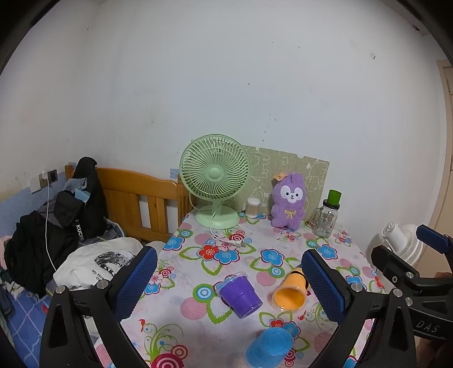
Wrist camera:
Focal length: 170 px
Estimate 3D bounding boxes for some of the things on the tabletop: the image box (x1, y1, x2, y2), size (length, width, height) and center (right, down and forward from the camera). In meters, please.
1. purple plastic cup: [215, 272, 263, 318], [0.077, 0.062, 0.067], [0.022, 0.228, 0.285] m

